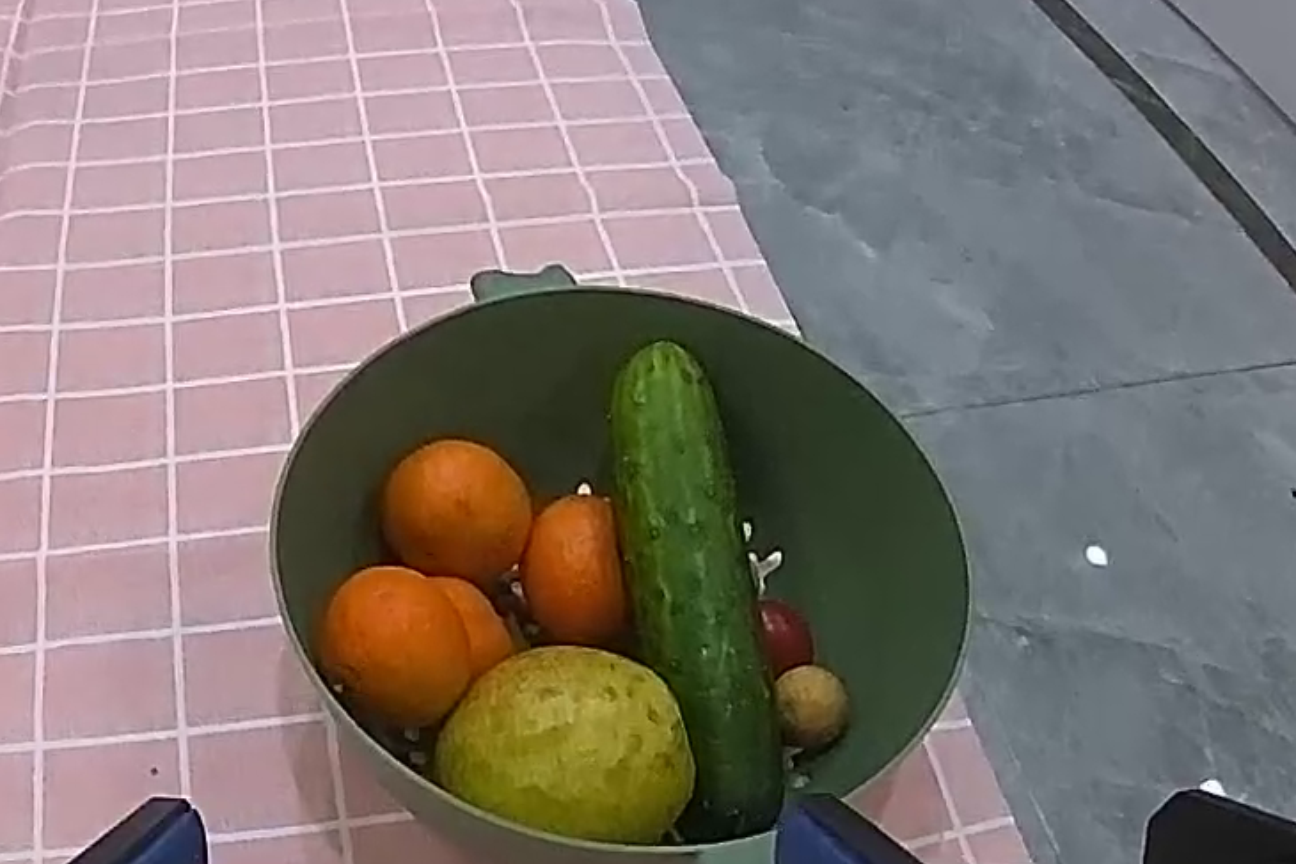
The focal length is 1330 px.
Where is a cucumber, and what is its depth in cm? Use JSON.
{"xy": [684, 550], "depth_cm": 38.8}
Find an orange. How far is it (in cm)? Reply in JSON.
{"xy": [458, 511], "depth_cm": 40.2}
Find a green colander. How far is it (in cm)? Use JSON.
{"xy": [517, 368], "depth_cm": 43.1}
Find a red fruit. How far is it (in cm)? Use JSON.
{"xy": [783, 639], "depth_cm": 41.1}
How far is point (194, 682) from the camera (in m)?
0.420
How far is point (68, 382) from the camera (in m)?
0.502
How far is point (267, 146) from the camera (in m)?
0.609
